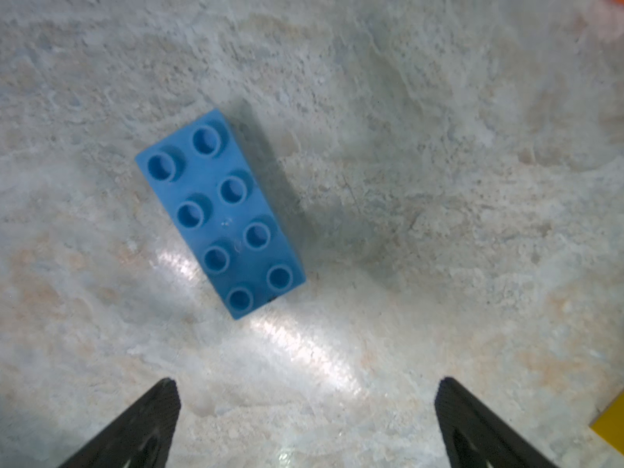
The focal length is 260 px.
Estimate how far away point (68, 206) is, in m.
0.106
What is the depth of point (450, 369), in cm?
13.9
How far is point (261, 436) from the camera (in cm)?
13.7
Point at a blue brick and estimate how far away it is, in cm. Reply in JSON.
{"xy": [195, 169], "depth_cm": 8.9}
